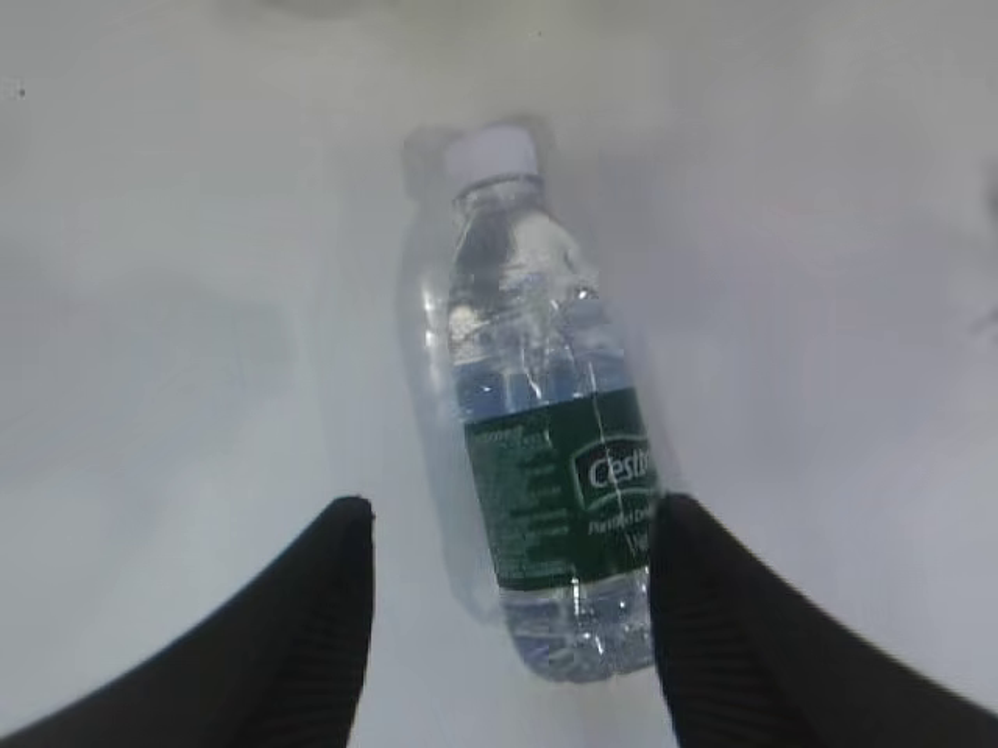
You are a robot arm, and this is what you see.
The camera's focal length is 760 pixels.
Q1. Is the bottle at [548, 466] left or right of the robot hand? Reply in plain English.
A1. The bottle at [548, 466] lies to the gripper's right.

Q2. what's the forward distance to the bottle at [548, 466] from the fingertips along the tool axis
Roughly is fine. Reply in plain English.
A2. Counting only the direction the gripper points, the bottle at [548, 466] is ahead of the jaw tips by 10 centimetres.

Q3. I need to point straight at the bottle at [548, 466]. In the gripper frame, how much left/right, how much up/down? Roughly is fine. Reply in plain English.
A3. In the gripper's own frame, pointing the fingers straight at the bottle at [548, 466] calls for a shift of 1 centimetre to the right and 4 centimetres down.

